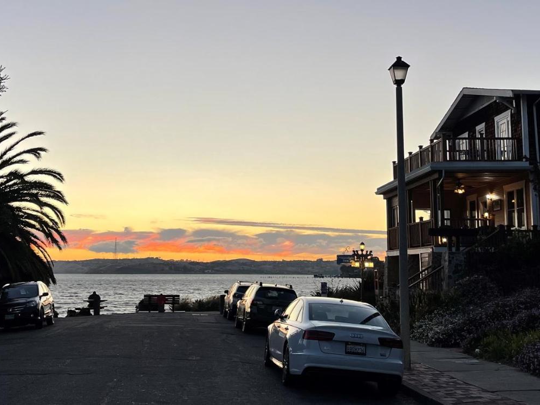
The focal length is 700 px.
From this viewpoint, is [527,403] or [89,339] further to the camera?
[89,339]

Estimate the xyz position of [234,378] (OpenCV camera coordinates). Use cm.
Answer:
(-62, 305, 1211)

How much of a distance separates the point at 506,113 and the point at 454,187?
3757 mm

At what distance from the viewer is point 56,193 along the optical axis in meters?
31.5

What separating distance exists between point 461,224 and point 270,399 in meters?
22.9

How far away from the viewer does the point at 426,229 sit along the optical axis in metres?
28.6

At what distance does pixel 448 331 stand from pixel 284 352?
7.04m

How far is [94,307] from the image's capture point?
3943 cm

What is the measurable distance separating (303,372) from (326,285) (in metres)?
25.8

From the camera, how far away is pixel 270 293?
73.7 ft

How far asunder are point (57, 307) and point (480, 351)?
66.2 meters

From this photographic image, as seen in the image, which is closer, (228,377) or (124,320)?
(228,377)

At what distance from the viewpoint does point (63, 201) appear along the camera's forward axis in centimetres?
3178

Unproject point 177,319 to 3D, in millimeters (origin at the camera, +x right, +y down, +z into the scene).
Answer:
(-3953, 4982, 29741)

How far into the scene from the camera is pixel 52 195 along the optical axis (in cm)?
3152

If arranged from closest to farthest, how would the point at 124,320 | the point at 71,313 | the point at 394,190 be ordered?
the point at 124,320, the point at 394,190, the point at 71,313

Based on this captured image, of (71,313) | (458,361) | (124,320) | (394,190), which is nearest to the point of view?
(458,361)

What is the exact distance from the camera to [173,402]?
963 cm

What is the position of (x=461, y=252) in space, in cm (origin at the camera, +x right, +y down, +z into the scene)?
(614, 159, 2247)

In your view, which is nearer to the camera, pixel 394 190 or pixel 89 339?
pixel 89 339

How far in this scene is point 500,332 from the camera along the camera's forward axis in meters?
15.6

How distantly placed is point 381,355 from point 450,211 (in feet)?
78.8

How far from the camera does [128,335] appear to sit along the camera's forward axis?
65.6ft
